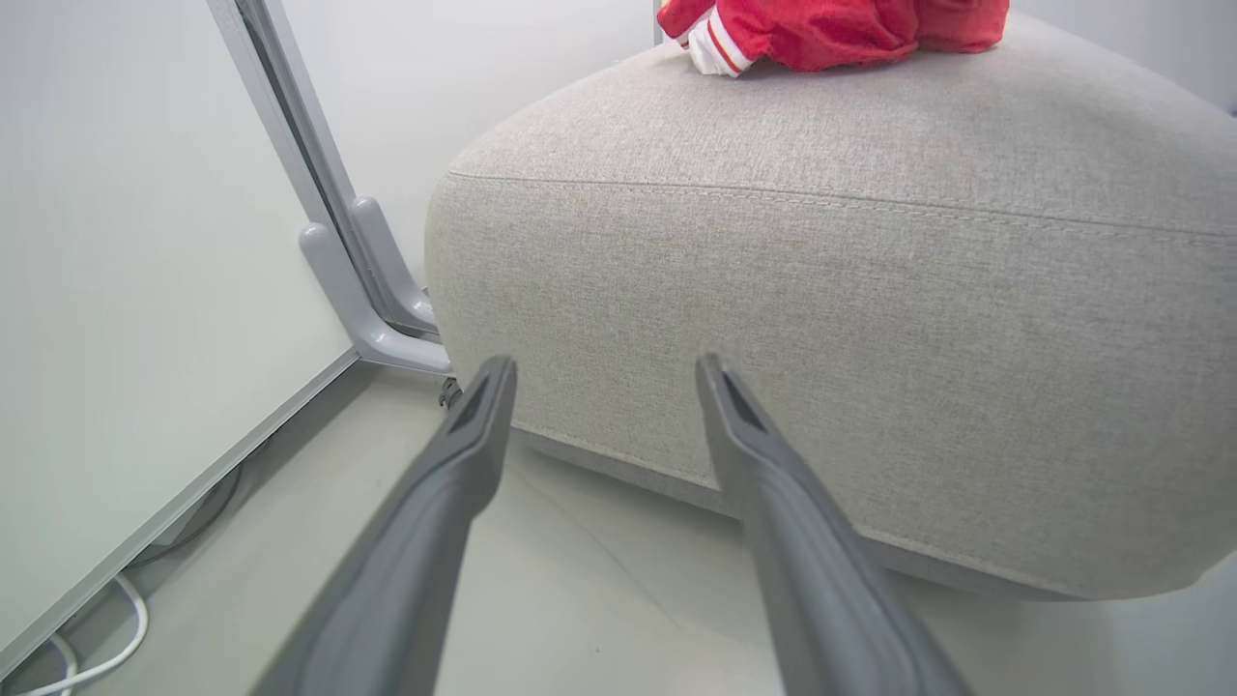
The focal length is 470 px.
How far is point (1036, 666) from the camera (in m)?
0.330
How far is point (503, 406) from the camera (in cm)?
9.3
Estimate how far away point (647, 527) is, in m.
0.462
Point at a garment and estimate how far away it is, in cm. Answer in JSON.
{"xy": [818, 35], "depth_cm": 28.6}
